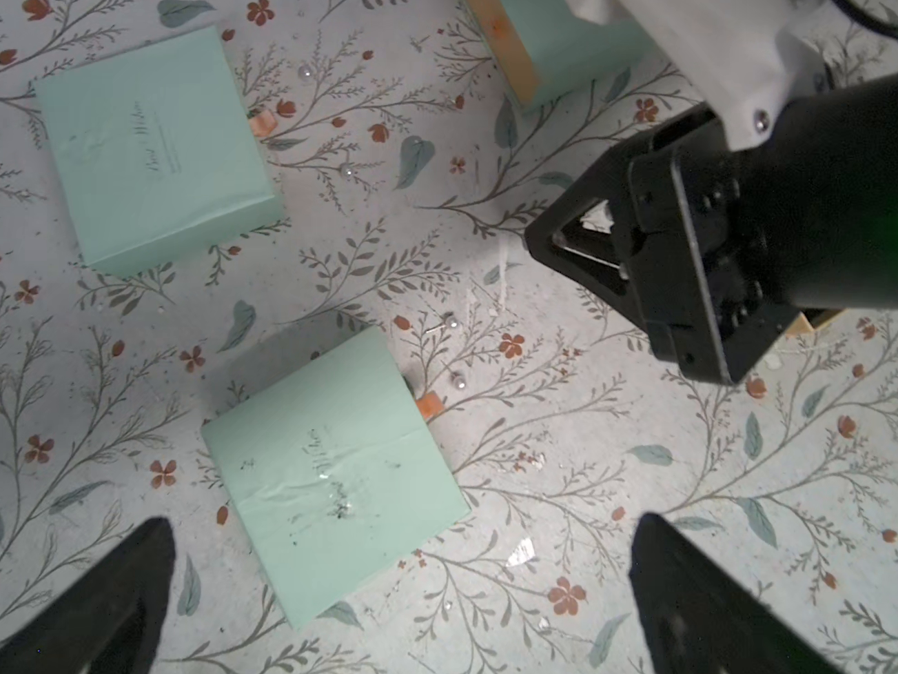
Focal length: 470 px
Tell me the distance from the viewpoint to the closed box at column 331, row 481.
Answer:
207 mm
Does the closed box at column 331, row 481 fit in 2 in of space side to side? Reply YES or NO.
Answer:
NO
